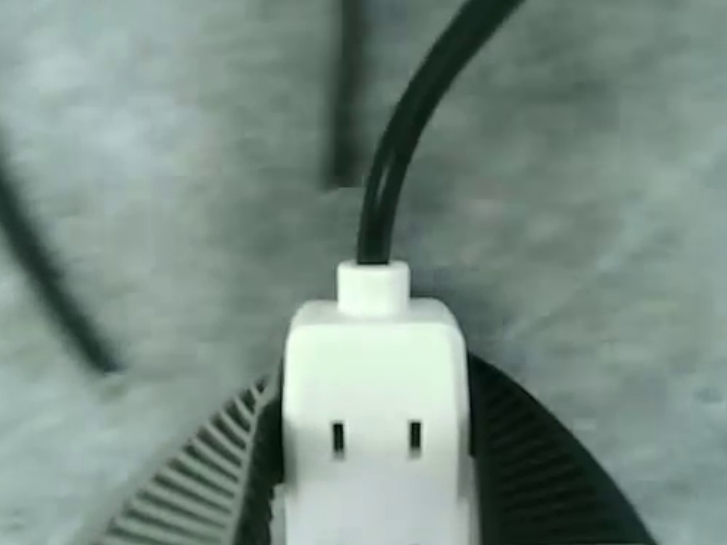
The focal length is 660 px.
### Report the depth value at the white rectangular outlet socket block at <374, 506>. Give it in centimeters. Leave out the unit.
10.1

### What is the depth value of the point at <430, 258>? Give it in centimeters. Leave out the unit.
11.4

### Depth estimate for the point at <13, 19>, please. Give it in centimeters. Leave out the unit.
9.8

